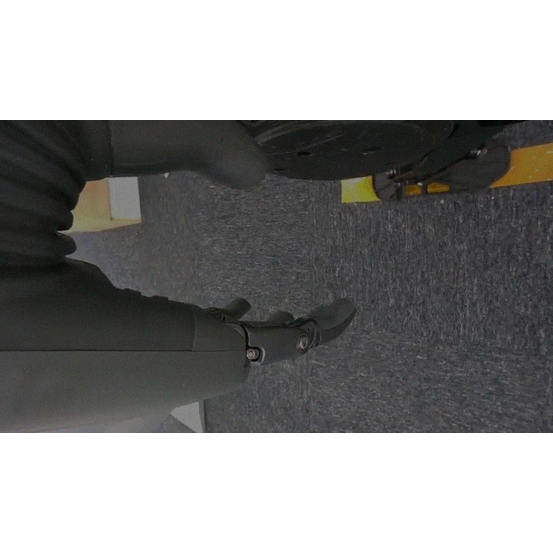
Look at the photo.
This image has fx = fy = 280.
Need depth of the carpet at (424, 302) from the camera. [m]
0.545

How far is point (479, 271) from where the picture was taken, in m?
0.483

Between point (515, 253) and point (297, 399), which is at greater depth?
point (297, 399)

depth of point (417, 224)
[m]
0.535

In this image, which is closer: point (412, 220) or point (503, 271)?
point (503, 271)

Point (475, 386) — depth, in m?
0.510

